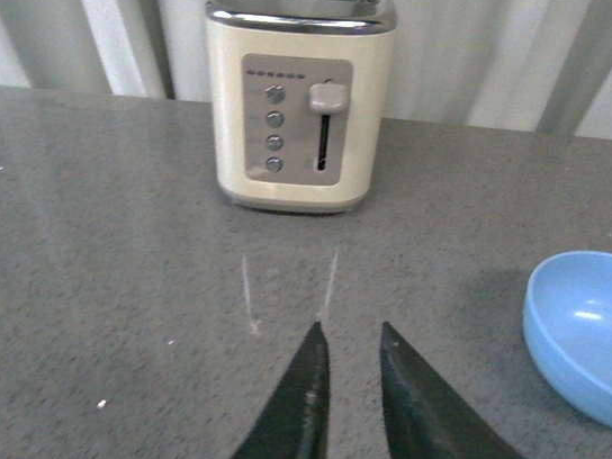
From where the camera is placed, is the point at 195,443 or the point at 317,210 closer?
the point at 195,443

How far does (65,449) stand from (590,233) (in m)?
0.508

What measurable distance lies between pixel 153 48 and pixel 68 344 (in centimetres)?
47.3

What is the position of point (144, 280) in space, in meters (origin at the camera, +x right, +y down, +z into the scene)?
(-0.138, 0.044, 0.381)

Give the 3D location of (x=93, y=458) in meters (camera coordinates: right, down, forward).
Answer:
(-0.121, 0.131, 0.250)

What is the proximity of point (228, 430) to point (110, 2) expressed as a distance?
544 millimetres

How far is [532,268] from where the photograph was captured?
41.9 centimetres

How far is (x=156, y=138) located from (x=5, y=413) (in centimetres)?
41.7

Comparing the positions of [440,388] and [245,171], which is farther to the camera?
[245,171]

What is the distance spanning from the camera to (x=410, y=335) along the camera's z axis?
342mm

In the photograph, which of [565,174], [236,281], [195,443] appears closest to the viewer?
[195,443]

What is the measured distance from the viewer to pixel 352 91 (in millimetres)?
373

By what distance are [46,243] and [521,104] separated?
611 mm

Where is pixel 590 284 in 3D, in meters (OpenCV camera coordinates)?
(0.223, 0.043, 0.349)

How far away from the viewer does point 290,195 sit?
432 millimetres

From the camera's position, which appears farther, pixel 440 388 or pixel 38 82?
pixel 38 82

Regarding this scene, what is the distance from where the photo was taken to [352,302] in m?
0.371

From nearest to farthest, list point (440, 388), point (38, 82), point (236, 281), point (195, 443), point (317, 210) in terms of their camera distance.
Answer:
point (440, 388)
point (195, 443)
point (236, 281)
point (317, 210)
point (38, 82)

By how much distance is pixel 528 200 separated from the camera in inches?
20.68

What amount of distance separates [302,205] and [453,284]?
15.9 centimetres

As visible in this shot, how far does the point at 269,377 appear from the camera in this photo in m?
0.303

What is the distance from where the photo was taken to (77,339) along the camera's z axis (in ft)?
1.061

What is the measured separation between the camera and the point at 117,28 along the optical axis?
58.8 cm
